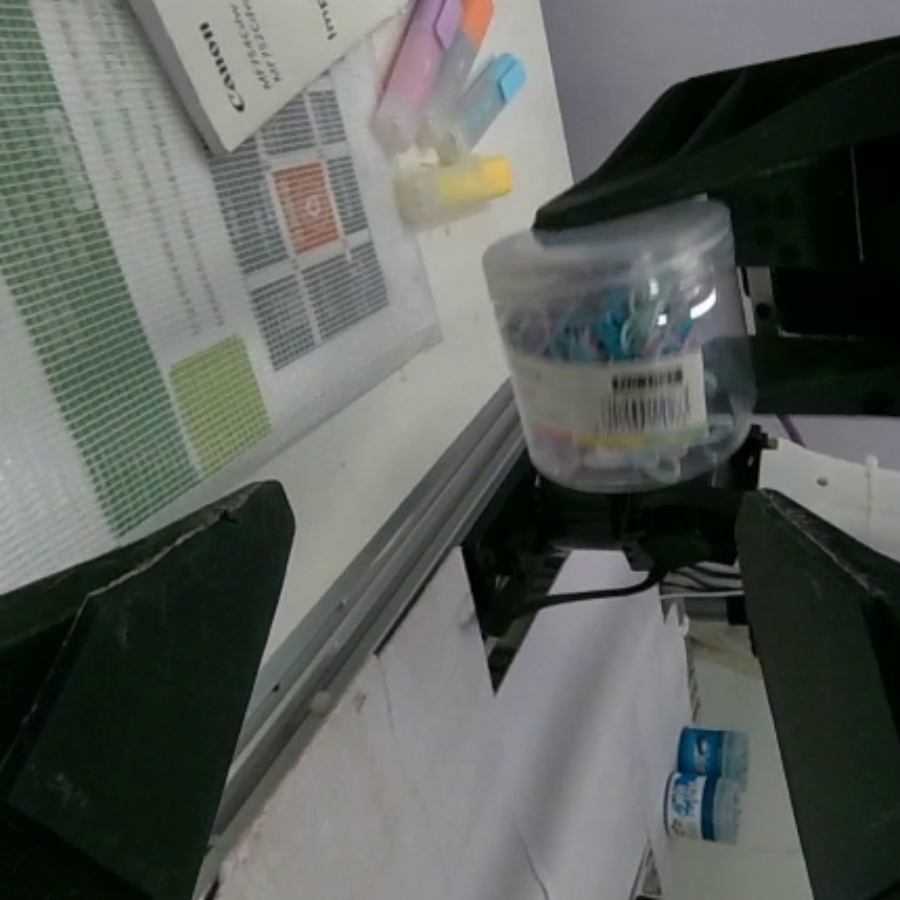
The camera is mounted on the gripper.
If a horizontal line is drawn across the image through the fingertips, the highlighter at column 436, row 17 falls above it.
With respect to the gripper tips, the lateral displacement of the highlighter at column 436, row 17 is 5 cm to the left.
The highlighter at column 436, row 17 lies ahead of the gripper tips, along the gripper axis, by 35 cm.
